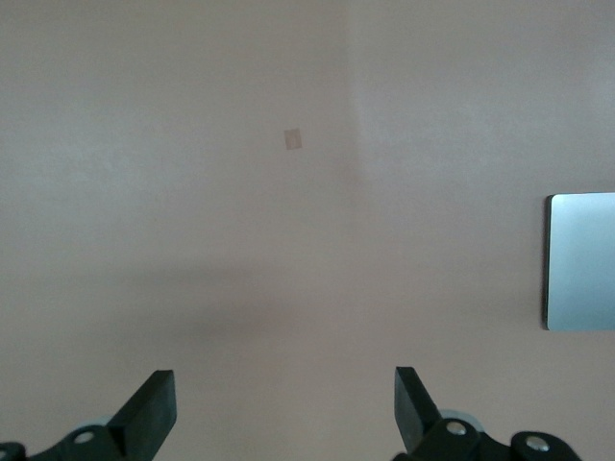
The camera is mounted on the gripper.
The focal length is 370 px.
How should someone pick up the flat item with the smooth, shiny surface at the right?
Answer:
Gently, by its edges
How far does the camera sit from the spot at [581, 262]? Give it in metres. Leave out the unit.
Answer:
0.556
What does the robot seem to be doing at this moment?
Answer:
It's unclear, but the gripper is empty over a mostly bare surface, so it may be about to reach for something.
i need the depth for the surface at [416, 118]
Give it in metres. Leave out the unit.
Answer:
0.550
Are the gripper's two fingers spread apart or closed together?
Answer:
The two fingers are spread apart.
